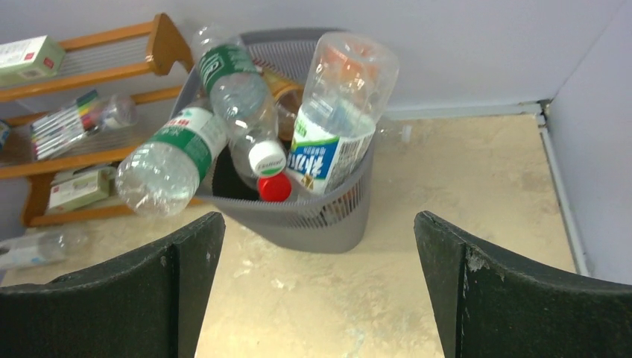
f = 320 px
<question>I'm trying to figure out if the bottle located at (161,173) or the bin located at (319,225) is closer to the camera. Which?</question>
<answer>The bottle</answer>
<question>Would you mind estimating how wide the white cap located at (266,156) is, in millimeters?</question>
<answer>33 mm</answer>
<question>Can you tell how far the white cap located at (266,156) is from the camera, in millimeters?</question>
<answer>288 mm</answer>
